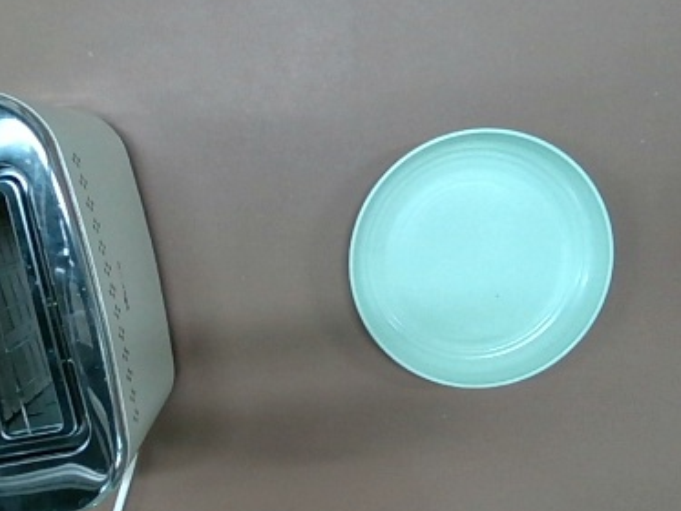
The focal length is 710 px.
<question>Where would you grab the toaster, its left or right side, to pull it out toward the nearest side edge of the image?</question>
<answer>Left.</answer>
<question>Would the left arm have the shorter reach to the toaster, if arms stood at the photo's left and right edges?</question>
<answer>Yes.</answer>
